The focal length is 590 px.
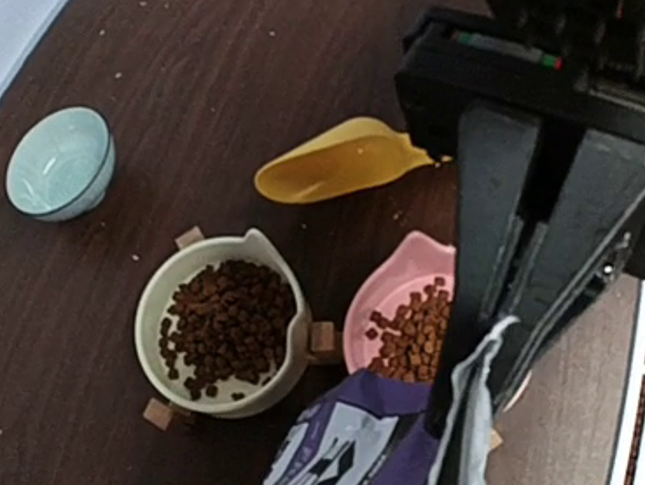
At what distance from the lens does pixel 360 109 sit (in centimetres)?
52.3

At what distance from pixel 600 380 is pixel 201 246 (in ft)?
1.02

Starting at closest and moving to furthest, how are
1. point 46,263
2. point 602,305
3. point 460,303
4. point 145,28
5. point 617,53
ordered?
point 617,53
point 460,303
point 602,305
point 46,263
point 145,28

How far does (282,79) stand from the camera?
0.55m

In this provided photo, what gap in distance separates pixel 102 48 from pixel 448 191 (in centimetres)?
43.1

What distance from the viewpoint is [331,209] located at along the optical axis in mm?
485

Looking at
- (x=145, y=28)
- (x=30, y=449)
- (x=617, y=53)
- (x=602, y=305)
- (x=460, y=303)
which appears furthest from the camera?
(x=145, y=28)

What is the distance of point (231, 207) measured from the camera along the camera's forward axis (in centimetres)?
50.2

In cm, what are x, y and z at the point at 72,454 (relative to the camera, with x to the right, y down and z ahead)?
(-20.9, 16.8, 43.3)

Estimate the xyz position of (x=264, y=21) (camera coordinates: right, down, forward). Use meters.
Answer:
(-0.065, -0.233, 0.595)

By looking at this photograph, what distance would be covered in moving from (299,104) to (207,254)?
7.09 inches

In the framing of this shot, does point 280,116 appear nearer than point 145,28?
Yes

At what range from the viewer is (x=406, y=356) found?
0.40 m

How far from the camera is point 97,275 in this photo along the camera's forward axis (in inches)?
19.60

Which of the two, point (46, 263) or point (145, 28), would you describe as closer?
point (46, 263)

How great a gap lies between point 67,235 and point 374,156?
0.29 meters

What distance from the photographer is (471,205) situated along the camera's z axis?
5.14 inches

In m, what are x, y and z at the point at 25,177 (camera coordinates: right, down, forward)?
(-0.277, -0.061, 0.501)

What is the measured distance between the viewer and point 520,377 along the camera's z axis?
0.13m

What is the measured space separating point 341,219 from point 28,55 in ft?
1.56

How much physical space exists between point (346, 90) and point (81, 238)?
282 mm

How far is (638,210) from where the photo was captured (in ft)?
0.38
